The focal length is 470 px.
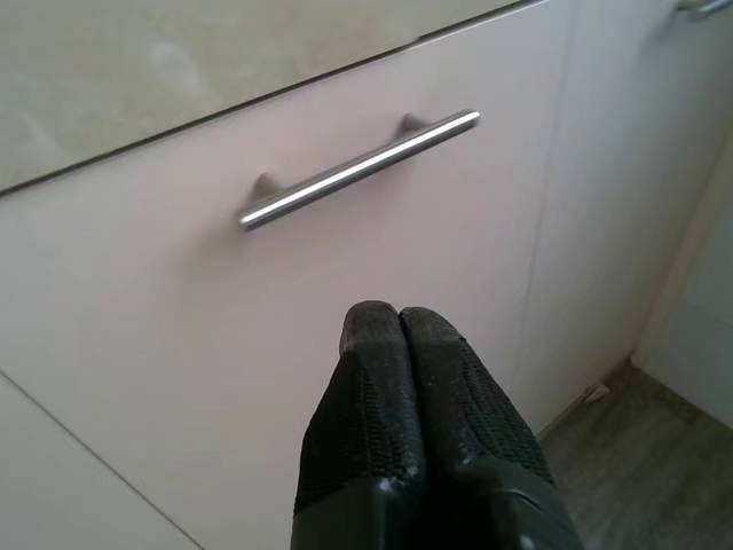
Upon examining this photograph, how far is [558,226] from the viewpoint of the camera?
0.464m

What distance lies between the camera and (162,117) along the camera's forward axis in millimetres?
173

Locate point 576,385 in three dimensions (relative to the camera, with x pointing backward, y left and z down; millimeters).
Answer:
(-891, -397, 212)

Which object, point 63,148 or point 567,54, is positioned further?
point 567,54

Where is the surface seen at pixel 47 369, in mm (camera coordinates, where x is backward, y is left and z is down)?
(-199, 139, 41)

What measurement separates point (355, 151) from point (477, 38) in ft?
0.323

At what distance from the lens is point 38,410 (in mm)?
206

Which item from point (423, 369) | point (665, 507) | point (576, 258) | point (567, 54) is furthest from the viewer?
point (665, 507)

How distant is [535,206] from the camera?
1.352ft

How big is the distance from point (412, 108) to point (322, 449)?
0.230 metres

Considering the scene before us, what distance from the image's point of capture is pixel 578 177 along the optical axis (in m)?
0.435

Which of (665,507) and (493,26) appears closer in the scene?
(493,26)

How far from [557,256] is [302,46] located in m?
0.391

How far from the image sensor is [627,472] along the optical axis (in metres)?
0.833

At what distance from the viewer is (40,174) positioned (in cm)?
15.8

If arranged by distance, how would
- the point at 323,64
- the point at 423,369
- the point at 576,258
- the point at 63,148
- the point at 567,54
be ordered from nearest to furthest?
the point at 423,369 < the point at 63,148 < the point at 323,64 < the point at 567,54 < the point at 576,258

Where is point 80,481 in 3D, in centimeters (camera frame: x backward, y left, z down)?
(-24.3, 15.2, 10.8)

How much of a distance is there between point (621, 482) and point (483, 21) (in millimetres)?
855

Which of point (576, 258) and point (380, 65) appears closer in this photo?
point (380, 65)

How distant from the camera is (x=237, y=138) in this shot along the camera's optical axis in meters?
0.200

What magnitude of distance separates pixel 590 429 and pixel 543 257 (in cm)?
54.7

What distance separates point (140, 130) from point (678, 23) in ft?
1.466

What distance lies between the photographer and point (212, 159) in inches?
7.79
